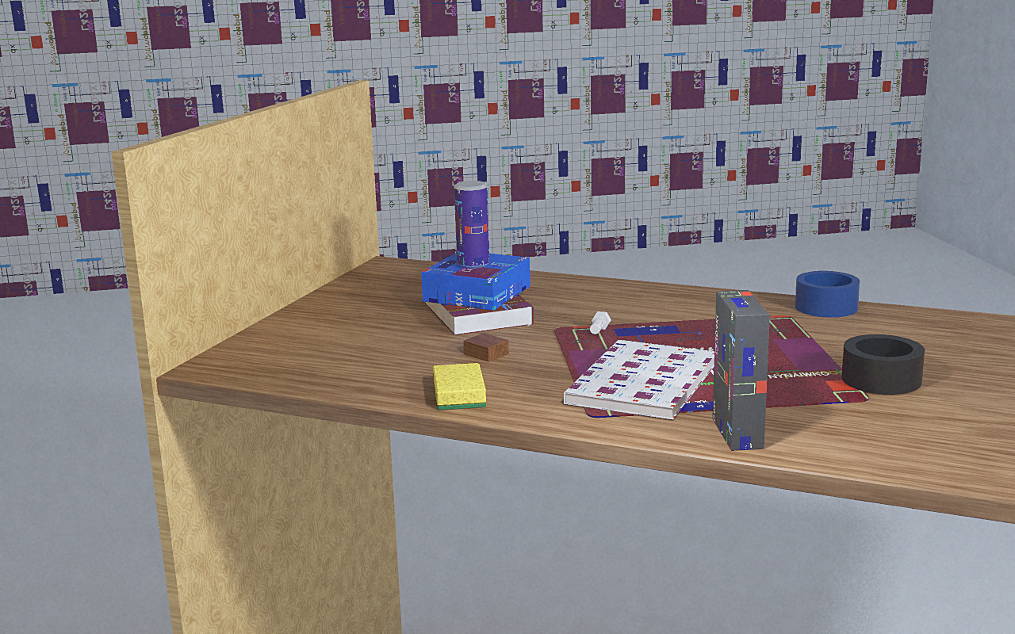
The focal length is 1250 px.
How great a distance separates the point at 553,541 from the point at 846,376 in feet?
4.759

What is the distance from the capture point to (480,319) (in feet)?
6.462

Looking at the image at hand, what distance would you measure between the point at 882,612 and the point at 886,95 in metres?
3.345

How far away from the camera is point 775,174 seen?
5.533 m

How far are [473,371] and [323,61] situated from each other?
138.56 inches

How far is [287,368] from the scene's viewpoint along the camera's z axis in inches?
72.55

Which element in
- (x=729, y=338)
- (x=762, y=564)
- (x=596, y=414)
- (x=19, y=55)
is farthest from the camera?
(x=19, y=55)

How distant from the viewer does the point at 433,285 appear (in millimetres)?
2009

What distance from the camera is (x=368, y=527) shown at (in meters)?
2.489

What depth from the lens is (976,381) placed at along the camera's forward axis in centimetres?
172.6

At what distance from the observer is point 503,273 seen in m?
1.992

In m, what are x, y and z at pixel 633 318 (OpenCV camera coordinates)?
(0.202, 0.003, 2.014)

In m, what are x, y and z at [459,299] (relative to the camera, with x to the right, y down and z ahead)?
(-0.076, -0.027, 1.995)

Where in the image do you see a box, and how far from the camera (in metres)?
(476,282), 1.972 metres

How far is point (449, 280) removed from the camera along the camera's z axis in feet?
6.539

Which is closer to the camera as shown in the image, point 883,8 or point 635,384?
point 635,384

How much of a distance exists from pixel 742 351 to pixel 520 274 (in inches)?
24.55

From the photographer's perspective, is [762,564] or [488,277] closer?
[488,277]
